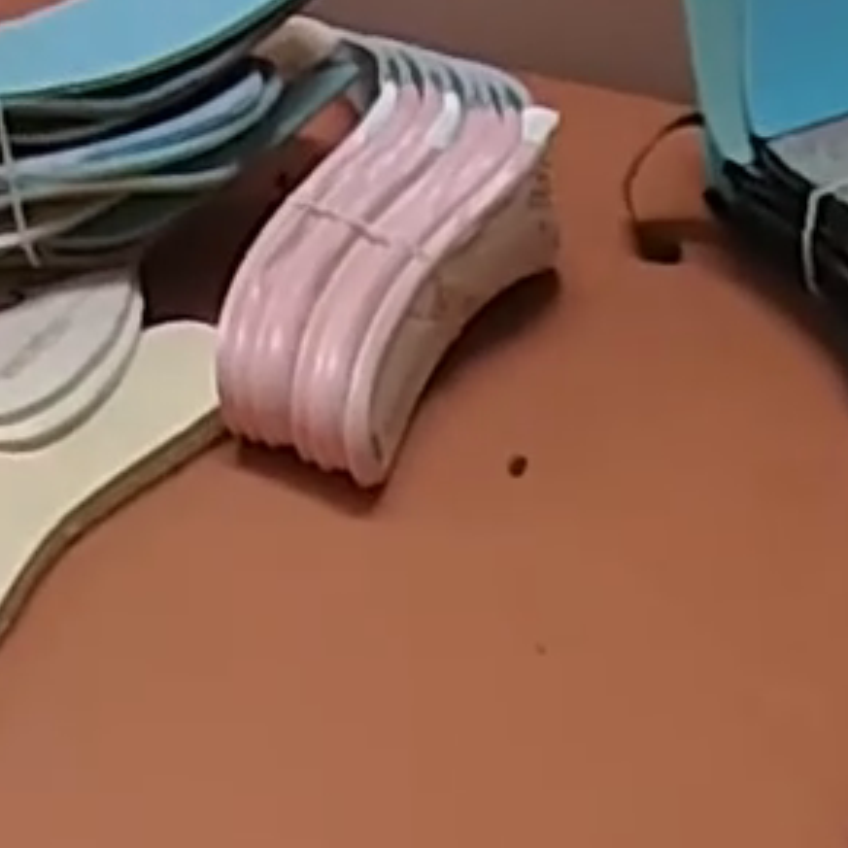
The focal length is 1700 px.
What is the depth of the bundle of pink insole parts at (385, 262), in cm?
67.2
